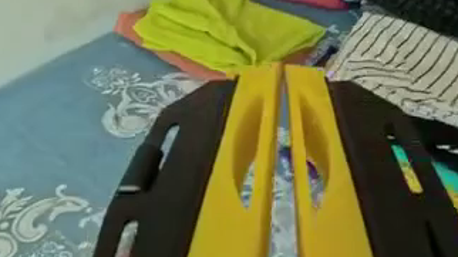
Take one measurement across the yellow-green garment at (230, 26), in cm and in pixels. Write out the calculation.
Real span ~ 39.5 cm
Edge pixels: (155, 1), (302, 50)
Span in the image = sqrt((302 - 155)**2 + (50 - 1)**2) = 155 px
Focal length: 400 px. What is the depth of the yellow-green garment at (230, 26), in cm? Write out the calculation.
Depth = focal length * real span / span in the image = 400 * 39.5 / 155 = 101.9 cm
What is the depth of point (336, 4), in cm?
121.6
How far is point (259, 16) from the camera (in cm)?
103.7
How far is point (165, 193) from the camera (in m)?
0.081
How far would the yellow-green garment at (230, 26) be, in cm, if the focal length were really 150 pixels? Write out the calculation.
Depth = focal length * real span / span in the image = 150 * 39.5 / 155 = 38.2 cm
